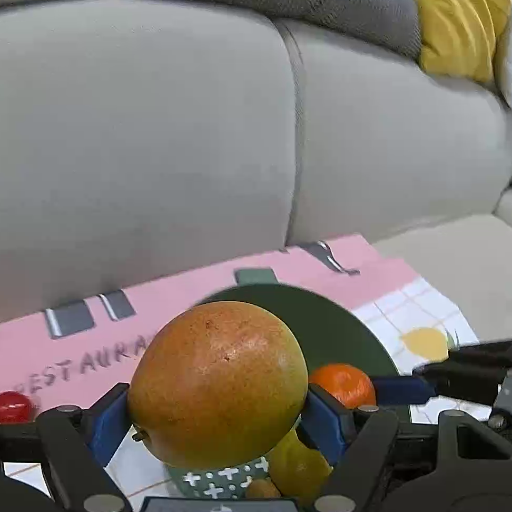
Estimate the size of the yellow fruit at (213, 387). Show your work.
Actual size ≈ 5.8 cm
Edges: (137, 430), (297, 342)
Size in the image = √((297 − 137)² + (430 − 342)²) = 183 px
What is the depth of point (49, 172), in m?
0.297
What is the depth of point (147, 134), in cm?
32.9
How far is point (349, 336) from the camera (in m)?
0.296
